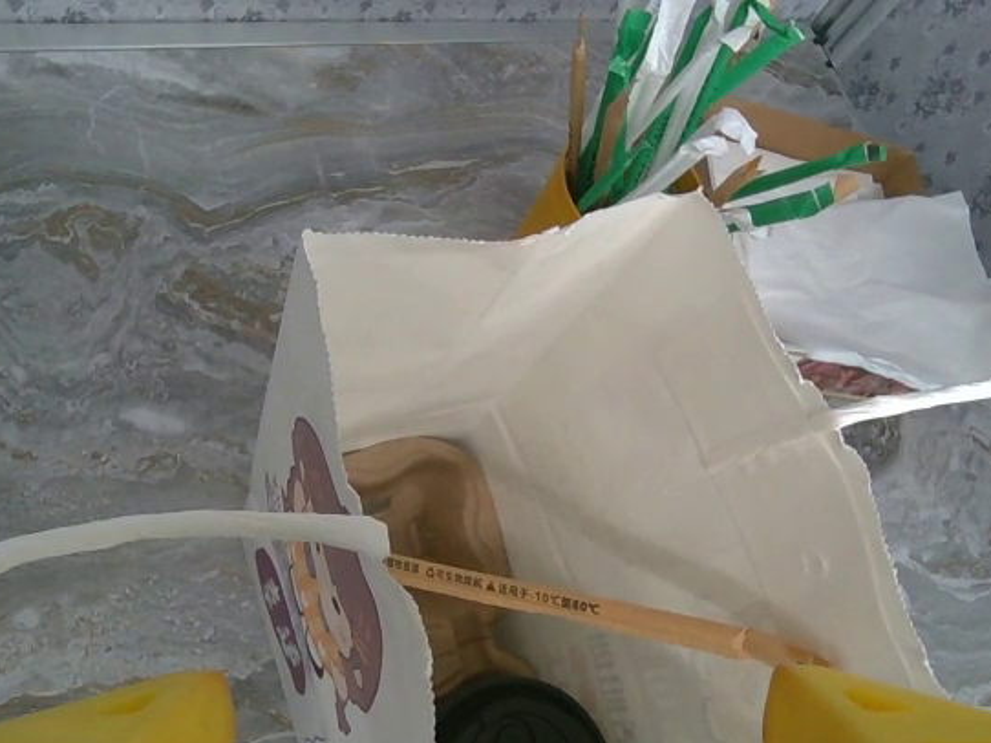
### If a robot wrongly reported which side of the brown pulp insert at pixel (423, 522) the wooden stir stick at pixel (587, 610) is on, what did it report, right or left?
left

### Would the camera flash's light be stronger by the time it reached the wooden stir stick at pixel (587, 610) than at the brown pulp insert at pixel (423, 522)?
yes

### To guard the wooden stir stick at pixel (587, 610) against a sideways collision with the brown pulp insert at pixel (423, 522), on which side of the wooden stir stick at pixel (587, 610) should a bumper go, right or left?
left

